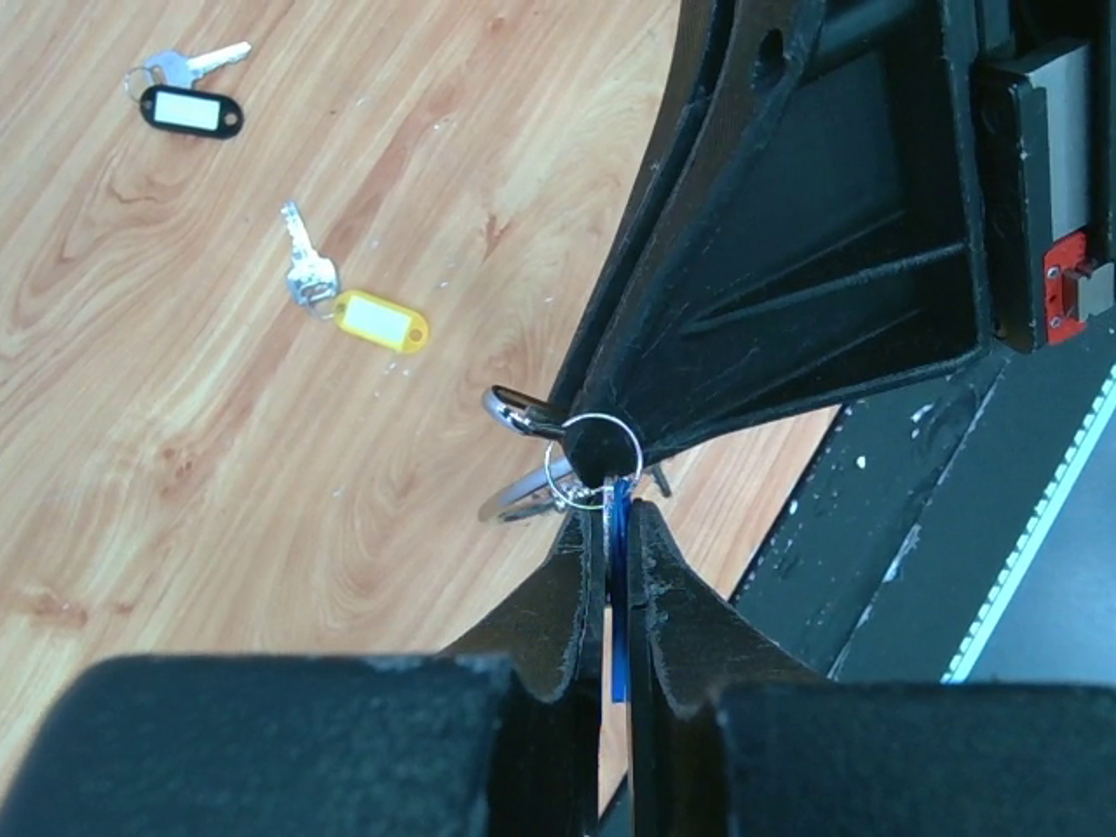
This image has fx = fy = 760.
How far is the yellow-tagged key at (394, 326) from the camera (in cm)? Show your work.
Real span ≈ 4.8 cm
Edge pixels: (335, 305), (427, 338)
Span in pixels = √((427 - 335)² + (338 - 305)²) = 98 px
Distance from the camera = focal length · real span / span in pixels = 760 · 4.8 / 98 = 37.2 cm
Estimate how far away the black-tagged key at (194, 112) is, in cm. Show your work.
Real span ≈ 4.8 cm
Edge pixels: (140, 103), (242, 120)
Span in pixels = √((242 - 140)² + (120 - 103)²) = 103 px
Distance from the camera = focal length · real span / span in pixels = 760 · 4.8 / 103 = 35.4 cm
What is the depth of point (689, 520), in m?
0.39
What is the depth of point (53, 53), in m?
0.37
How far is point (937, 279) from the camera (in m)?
0.13
